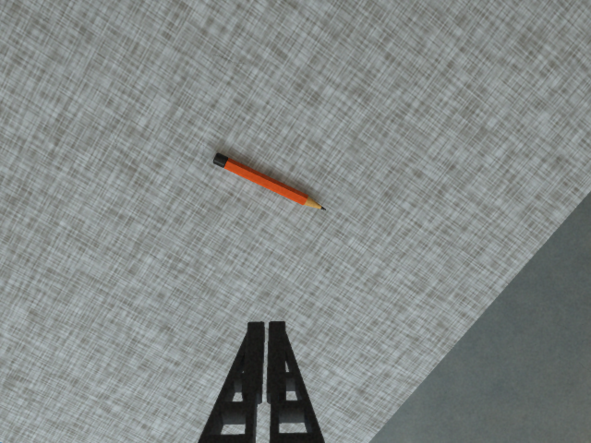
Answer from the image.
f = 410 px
The camera is separated from the spot at pixel (574, 375) by 22.5 in.
The camera sees the pencil seen at (265, 181) at a depth of 14.6 in.
Measured from the camera, the spot at pixel (340, 91) is 14.2 in away.
The distance between the camera and the spot at pixel (190, 329) comes out to 16.6 in.
From the viewpoint of this photo, the spot at pixel (86, 133) is 14.3 in away.
